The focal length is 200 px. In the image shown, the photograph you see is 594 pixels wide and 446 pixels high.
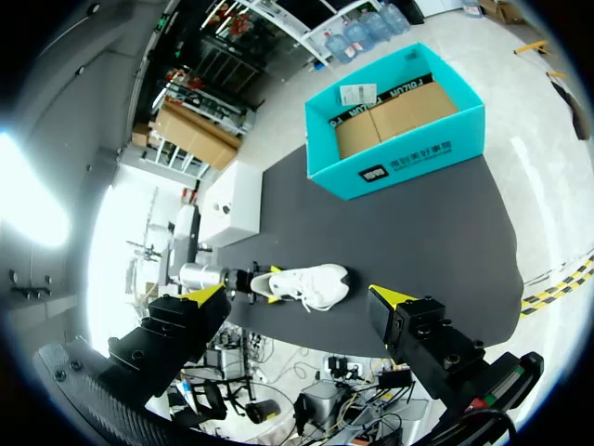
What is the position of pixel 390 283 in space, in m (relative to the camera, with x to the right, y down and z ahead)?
(0.206, 0.145, 0.386)

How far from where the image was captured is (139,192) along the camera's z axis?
11.701 ft

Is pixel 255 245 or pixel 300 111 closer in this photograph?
pixel 255 245

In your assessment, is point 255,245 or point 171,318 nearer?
point 171,318

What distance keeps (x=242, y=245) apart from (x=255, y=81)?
520.5cm

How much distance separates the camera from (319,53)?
201.7 cm

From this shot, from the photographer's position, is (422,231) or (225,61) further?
(225,61)

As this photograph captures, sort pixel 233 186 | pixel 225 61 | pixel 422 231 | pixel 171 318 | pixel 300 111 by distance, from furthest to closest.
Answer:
pixel 225 61 → pixel 300 111 → pixel 233 186 → pixel 422 231 → pixel 171 318

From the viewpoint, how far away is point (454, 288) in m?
0.280

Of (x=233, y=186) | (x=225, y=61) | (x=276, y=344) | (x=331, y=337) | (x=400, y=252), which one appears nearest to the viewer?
(x=400, y=252)

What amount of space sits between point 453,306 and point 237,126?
12.528 ft

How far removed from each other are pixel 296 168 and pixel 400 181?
16.14 inches

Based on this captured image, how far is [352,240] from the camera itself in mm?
488

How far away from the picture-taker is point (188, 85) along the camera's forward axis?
95.81 inches

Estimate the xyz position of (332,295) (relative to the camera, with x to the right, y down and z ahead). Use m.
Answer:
(0.082, 0.179, 0.426)

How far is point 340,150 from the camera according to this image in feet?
1.879

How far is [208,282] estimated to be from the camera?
1.944ft

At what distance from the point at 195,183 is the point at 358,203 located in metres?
5.280

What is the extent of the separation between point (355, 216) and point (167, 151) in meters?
5.357

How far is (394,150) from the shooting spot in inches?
12.60

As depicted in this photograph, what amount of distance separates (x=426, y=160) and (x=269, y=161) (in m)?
2.282

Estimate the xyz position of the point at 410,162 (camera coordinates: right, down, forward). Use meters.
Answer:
(0.234, -0.116, 0.346)

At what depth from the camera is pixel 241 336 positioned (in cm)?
180.1
